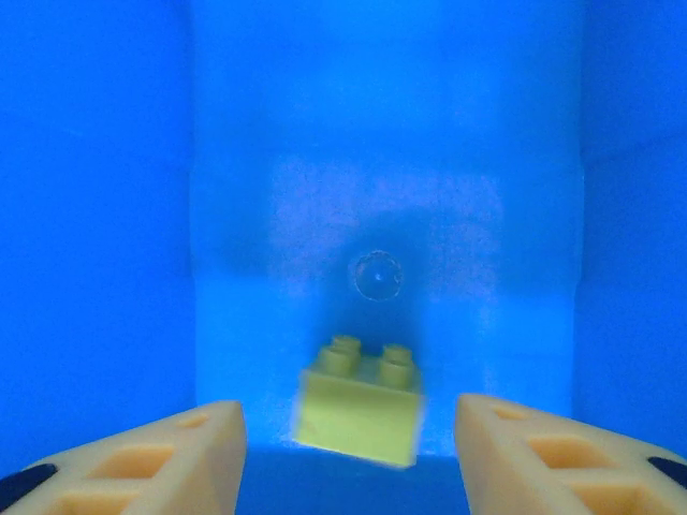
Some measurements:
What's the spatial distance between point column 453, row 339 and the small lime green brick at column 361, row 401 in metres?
0.044 meters
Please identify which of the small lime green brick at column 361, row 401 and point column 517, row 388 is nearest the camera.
The small lime green brick at column 361, row 401
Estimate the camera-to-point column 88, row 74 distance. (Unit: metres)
0.093 meters
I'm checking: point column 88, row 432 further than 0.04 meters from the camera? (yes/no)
Yes
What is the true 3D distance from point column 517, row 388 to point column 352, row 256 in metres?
0.068 meters
